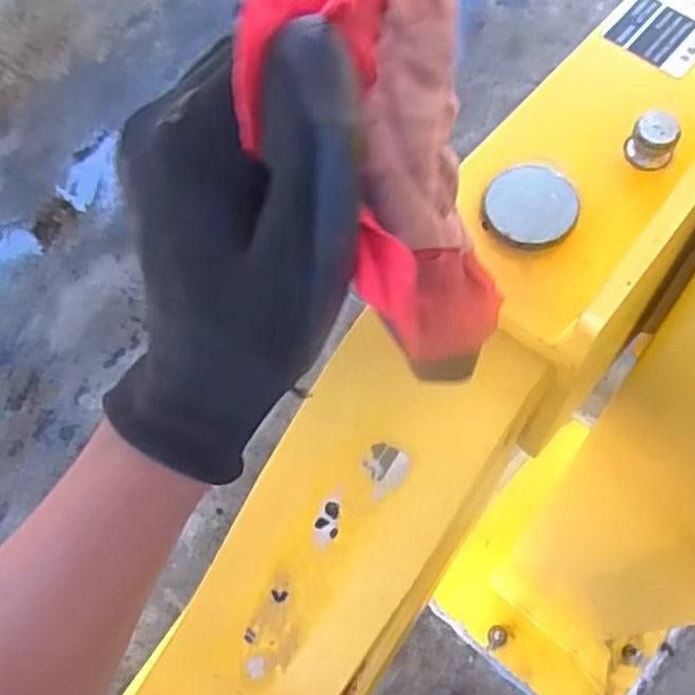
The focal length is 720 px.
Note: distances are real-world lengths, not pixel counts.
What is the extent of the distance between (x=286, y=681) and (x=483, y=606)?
3.671ft

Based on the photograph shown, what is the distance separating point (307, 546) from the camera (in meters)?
0.34

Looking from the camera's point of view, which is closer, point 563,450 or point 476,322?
point 476,322

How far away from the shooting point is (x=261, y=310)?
22.2 cm

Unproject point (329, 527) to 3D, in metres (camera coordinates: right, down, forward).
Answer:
(-0.008, 0.085, 0.340)

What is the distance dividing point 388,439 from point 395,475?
1.7 cm

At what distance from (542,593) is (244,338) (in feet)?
4.16

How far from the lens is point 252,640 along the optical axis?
34.0cm

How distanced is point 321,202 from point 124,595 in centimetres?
16.4

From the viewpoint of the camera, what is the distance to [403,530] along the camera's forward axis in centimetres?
33.0

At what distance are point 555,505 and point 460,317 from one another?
116.0 centimetres

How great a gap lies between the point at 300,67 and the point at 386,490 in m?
0.20

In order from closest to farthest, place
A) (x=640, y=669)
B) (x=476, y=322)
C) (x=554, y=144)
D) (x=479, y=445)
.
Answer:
1. (x=476, y=322)
2. (x=479, y=445)
3. (x=554, y=144)
4. (x=640, y=669)

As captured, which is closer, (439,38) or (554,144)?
(439,38)

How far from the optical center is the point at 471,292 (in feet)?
0.92

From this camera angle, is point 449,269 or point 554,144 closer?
point 449,269

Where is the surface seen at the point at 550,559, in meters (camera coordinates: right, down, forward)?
(0.387, 0.402, 1.330)

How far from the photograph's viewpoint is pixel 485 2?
213.9cm

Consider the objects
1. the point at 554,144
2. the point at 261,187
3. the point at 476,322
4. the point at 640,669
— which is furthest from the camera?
the point at 640,669

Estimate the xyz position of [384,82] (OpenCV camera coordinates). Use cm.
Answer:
(1.2, -8.1, 22.3)

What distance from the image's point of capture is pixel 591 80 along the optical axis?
14.88 inches

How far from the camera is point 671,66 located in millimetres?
374

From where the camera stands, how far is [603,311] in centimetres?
27.9
